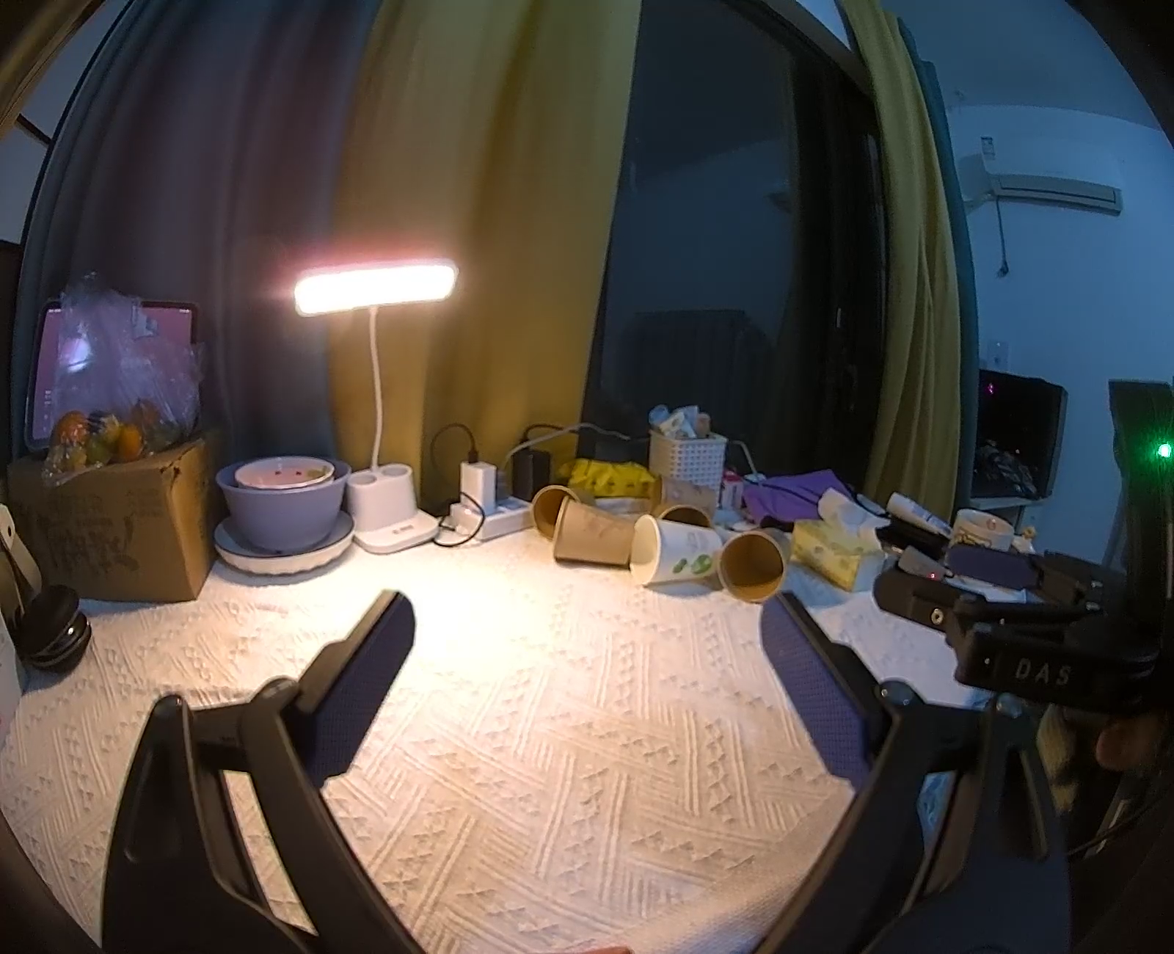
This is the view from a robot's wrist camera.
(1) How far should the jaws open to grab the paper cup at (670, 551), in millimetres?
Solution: 61 mm
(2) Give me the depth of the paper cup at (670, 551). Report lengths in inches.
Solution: 17.2 in
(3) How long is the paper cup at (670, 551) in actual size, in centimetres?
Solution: 9.2 cm
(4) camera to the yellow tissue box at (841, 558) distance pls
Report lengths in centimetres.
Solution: 44.7 cm
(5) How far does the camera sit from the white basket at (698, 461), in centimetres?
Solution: 67.4 cm
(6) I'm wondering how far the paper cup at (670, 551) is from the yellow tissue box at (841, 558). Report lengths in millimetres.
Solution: 210 mm
